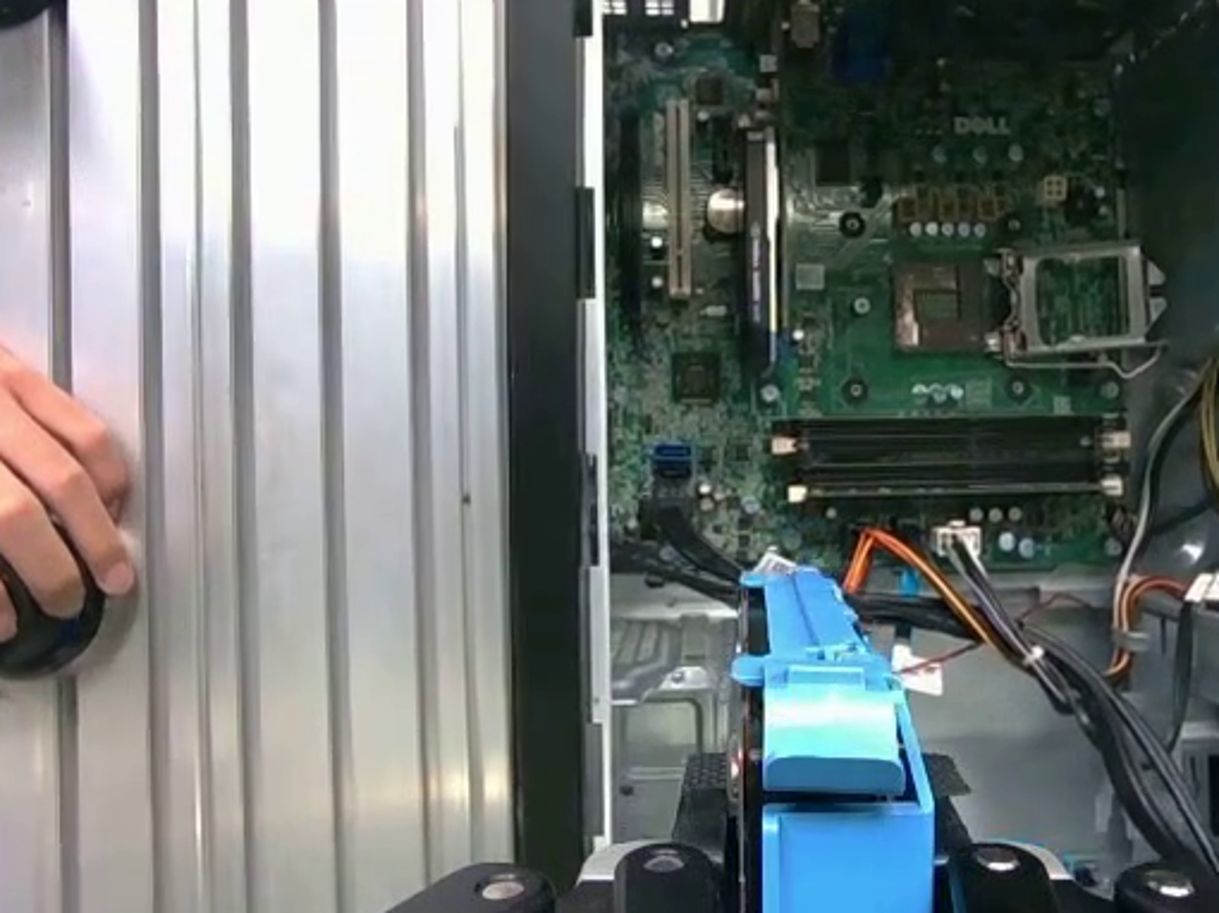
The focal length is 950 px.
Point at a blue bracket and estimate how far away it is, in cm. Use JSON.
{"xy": [844, 775], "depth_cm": 12.0}
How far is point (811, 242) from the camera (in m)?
0.427
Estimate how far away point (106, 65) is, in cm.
42.7
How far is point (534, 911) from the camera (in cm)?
10.2
